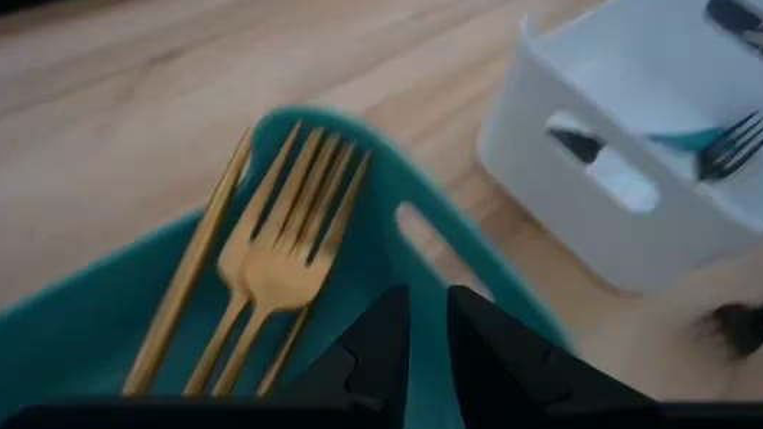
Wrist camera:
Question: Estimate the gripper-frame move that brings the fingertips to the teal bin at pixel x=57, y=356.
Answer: It's 11.6 centimetres to the left, 3.2 centimetres down and 2.7 centimetres forward in the gripper's frame.

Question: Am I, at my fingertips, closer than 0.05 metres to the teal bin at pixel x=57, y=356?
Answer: no

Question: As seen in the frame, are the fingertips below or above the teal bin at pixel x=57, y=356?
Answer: In the frame, the fingertips are above the teal bin at pixel x=57, y=356.

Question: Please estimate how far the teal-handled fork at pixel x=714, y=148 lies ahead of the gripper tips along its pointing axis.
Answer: About 20.5 centimetres along the axis.

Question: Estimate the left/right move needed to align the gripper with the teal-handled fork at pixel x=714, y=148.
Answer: Around 19.8 centimetres to the right.

